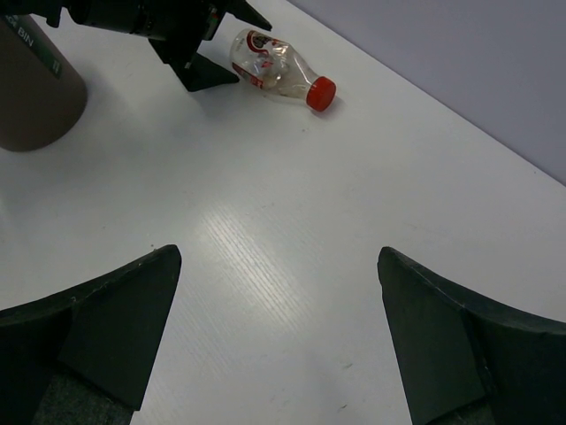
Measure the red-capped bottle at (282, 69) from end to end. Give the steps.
True size ≈ 15.0 cm
Edge pixels: (231, 49), (335, 90)
Size in pixels = √((335 - 231)² + (90 - 49)²) = 112 px
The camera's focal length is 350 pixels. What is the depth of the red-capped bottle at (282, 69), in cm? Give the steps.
Depth = focal length × true size / size in pixels = 350 × 15.0 / 112 = 46.9 cm
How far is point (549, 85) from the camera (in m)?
0.312
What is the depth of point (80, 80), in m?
0.513
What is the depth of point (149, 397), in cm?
34.5
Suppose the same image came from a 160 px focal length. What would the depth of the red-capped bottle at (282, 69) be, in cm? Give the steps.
Depth = focal length × true size / size in pixels = 160 × 15.0 / 112 = 21.4 cm
